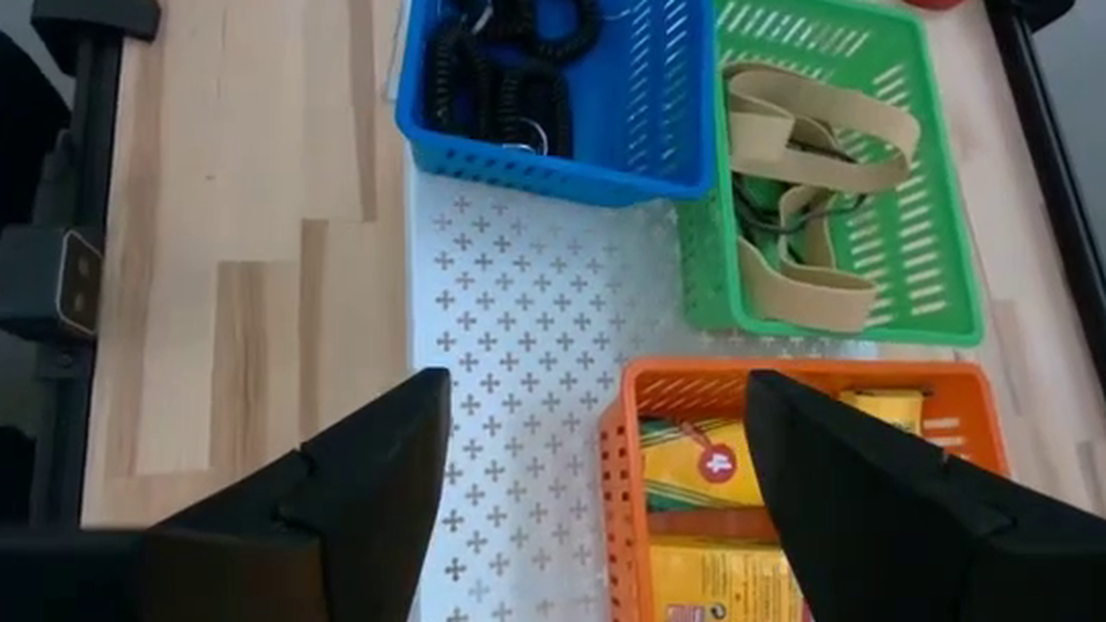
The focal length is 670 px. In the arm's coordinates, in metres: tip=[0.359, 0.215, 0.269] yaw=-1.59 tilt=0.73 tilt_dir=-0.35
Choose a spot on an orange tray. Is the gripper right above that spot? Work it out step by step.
Orange tray: pixel (700, 387)
Where the gripper would land: (412, 472)
Gap right in the image ≈ 0.079 m
Gap up in the image ≈ 0.022 m
Image right, in the arm's axes = (cos(yaw), sin(yaw)) = (cos(-1.59), sin(-1.59)) = (-0.019, -1.000)
Image up, in the arm's axes = (-sin(yaw), cos(yaw)) = (1.000, -0.019)
Move = gap right × image right + gap up × image up = 0.079 × (-0.019, -1.000) + 0.022 × (1.000, -0.019) = (0.020, -0.079) m
Target = tip + move = (0.359, 0.215) + (0.020, -0.079) = (0.379, 0.136) m
Length of the move = √(0.020² + (-0.079)²) = 0.081 m
Lined up (within 0.02 m)? 0.081 ≥ 0.02, so no
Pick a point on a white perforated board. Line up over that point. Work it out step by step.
White perforated board: pixel (518, 424)
Where the gripper would land: (412, 472)
Gap right in the image ≈ 0.024 m
Gap up in the image ≈ 0.011 m
Image right, in the arm's axes = (cos(yaw), sin(yaw)) = (cos(-1.59), sin(-1.59)) = (-0.019, -1.000)
Image up, in the arm's axes = (-sin(yaw), cos(yaw)) = (1.000, -0.019)
Move = gap right × image right + gap up × image up = 0.024 × (-0.019, -1.000) + 0.011 × (1.000, -0.019) = (0.011, -0.024) m
Target = tip + move = (0.359, 0.215) + (0.011, -0.024) = (0.370, 0.191) m
Length of the move = √(0.011² + (-0.024)²) = 0.026 m
Lined up already (within 0.02 m)? 0.026 ≥ 0.02, so no
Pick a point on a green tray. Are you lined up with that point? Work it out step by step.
Green tray: pixel (945, 258)
Where the gripper would land: (412, 472)
Gap right in the image ≈ 0.191 m
Gap up in the image ≈ 0.079 m
Image right, in the arm's axes = (cos(yaw), sin(yaw)) = (cos(-1.59), sin(-1.59)) = (-0.019, -1.000)
Image up, in the arm's axes = (-sin(yaw), cos(yaw)) = (1.000, -0.019)
Move = gap right × image right + gap up × image up = 0.191 × (-0.019, -1.000) + 0.079 × (1.000, -0.019) = (0.075, -0.193) m
Target = tip + move = (0.359, 0.215) + (0.075, -0.193) = (0.434, 0.022) m
Length of the move = √(0.075² + (-0.193)²) = 0.207 m
Lined up (within 0.02 m)? 0.207 ≥ 0.02, so no
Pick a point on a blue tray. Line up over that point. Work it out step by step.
Blue tray: pixel (669, 105)
Where the gripper would land: (412, 472)
Gap right in the image ≈ 0.075 m
Gap up in the image ≈ 0.136 m
Image right, in the arm's axes = (cos(yaw), sin(yaw)) = (cos(-1.59), sin(-1.59)) = (-0.019, -1.000)
Image up, in the arm's axes = (-sin(yaw), cos(yaw)) = (1.000, -0.019)
Move = gap right × image right + gap up × image up = 0.075 × (-0.019, -1.000) + 0.136 × (1.000, -0.019) = (0.135, -0.078) m
Target = tip + move = (0.359, 0.215) + (0.135, -0.078) = (0.494, 0.137) m
Length of the move = √(0.135² + (-0.078)²) = 0.156 m
Lined up already (within 0.02 m)? 0.156 ≥ 0.02, so no
